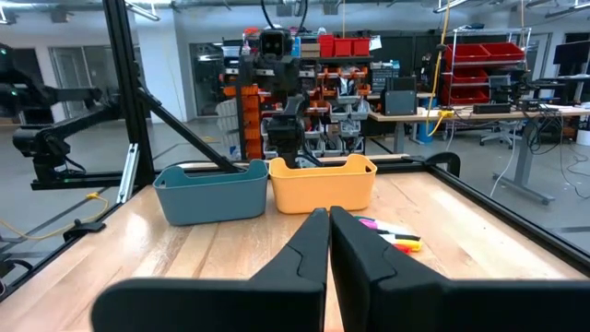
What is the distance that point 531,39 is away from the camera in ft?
15.11

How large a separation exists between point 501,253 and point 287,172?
408 millimetres

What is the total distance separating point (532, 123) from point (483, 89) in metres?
1.24

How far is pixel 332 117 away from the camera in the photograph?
230.0 centimetres

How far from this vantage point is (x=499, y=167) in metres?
3.19

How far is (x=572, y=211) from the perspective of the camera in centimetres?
228.1

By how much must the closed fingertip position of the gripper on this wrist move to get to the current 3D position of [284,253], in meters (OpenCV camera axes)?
(-0.013, 0.002, -0.040)

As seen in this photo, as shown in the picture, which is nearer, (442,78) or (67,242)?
(67,242)

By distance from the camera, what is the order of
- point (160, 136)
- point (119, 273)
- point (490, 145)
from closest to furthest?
point (119, 273), point (490, 145), point (160, 136)

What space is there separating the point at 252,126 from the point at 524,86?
306.2 centimetres

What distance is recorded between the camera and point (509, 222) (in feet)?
1.62

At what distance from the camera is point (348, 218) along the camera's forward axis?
94 millimetres

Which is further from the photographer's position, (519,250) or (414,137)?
(414,137)

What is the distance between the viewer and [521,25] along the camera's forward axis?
4.32 meters

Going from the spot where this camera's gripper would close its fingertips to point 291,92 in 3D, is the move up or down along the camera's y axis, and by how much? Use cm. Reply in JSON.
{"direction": "up", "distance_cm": 16.4}

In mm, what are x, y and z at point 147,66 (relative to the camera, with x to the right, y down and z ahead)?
(-2501, -1685, 4983)

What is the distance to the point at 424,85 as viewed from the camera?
3813 millimetres

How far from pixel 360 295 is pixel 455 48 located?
4.14 m

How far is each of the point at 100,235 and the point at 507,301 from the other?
612mm

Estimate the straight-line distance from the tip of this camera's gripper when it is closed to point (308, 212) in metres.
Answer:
0.46

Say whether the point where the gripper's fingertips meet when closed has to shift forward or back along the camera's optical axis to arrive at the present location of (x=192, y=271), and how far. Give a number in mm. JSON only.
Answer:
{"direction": "forward", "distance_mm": 297}

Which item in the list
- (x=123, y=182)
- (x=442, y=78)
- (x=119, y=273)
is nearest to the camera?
(x=119, y=273)

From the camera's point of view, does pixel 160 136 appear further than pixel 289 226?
Yes

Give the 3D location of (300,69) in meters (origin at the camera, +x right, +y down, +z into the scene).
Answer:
(0.007, -0.190, 0.580)

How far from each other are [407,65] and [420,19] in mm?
1066

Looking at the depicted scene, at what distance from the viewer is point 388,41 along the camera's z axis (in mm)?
4278

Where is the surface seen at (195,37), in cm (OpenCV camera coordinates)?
(-168.7, -217.1, 496.6)
